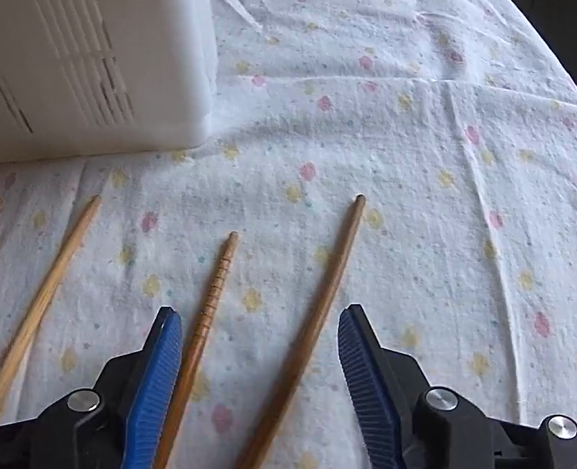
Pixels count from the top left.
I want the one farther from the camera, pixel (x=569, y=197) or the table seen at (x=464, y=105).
the table seen at (x=464, y=105)
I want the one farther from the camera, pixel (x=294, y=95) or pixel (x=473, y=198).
pixel (x=294, y=95)
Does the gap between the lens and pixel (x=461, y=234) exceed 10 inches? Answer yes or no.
no
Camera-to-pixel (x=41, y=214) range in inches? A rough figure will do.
7 inches
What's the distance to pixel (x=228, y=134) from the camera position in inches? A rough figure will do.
8 inches
